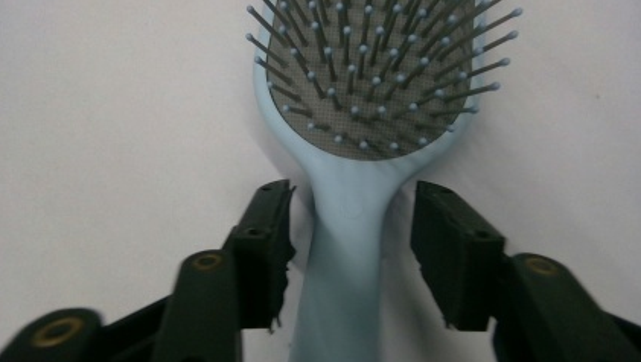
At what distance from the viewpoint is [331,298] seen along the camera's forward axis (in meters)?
0.08

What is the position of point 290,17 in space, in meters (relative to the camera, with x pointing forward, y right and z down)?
(0.080, -0.007, -0.040)

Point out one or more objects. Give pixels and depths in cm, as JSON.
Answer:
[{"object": "light blue hairbrush", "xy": [370, 73], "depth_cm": 8.1}]

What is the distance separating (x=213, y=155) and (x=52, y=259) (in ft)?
0.22

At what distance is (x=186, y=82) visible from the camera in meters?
0.12

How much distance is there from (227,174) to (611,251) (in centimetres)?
13.0

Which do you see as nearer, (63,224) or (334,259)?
(334,259)

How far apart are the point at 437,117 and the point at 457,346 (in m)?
0.07

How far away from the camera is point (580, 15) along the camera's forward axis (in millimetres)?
118

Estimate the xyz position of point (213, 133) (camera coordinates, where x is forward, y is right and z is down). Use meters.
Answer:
(0.119, -0.038, -0.017)

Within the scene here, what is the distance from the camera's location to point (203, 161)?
11.7cm

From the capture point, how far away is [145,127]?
0.12 metres

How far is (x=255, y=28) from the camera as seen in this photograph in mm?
123

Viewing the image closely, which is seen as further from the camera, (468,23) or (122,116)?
(122,116)

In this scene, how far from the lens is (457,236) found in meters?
0.07

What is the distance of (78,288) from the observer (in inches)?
4.47

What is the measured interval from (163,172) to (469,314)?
4.11 inches

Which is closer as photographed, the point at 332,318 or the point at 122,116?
the point at 332,318
